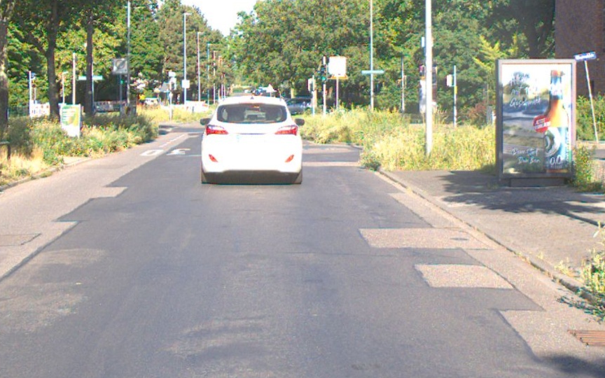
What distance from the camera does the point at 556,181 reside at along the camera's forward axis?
735 inches

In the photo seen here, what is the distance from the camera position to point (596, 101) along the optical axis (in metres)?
37.9

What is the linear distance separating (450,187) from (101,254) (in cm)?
886

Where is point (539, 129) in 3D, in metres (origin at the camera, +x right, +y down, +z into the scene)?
(3.91, -0.93, 18.60)

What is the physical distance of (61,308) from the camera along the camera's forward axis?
8.43 metres

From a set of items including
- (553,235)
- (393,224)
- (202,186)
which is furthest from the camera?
(202,186)

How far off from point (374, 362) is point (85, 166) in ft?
66.0

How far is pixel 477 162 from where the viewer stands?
2302cm

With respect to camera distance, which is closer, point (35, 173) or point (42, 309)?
point (42, 309)

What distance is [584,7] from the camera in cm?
4543

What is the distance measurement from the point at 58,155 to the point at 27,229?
40.7ft

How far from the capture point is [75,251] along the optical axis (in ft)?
37.5

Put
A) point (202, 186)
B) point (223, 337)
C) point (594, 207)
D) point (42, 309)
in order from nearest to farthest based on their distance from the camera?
point (223, 337) < point (42, 309) < point (594, 207) < point (202, 186)

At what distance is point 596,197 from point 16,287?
31.1 ft

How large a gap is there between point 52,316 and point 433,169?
1564cm

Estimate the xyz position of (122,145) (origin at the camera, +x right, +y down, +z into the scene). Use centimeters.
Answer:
(-568, -130, 3570)

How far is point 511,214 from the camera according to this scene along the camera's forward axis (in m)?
14.7

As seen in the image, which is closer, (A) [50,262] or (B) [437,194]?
(A) [50,262]

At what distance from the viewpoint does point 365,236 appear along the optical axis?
41.5 ft

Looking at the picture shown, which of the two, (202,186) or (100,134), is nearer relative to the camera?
(202,186)

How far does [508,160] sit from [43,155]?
11535 millimetres

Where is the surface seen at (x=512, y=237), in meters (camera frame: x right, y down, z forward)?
(2.33, 0.51, 12.62)

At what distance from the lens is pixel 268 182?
1982 cm
